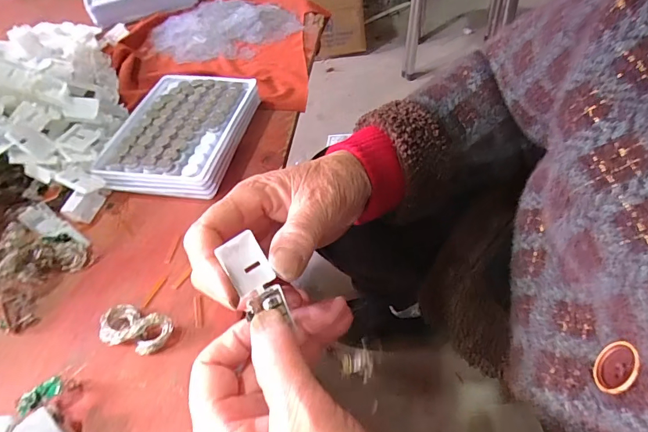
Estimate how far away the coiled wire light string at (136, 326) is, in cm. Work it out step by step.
Endpoints: (100, 319), (168, 340)
True size: about 4.4 cm
Apparent size = sqrt((168 - 100)^2 + (340 - 319)^2) = 71 px
Focal length: about 400 px
Depth = focal length * true size / apparent size = 400 * 4.4 / 71 = 24.8 cm
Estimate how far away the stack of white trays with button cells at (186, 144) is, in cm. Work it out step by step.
Endpoints: (93, 174), (255, 80)
True size: about 16.3 cm
Apparent size = sqrt((255 - 93)^2 + (174 - 80)^2) = 187 px
Depth = focal length * true size / apparent size = 400 * 16.3 / 187 = 34.9 cm
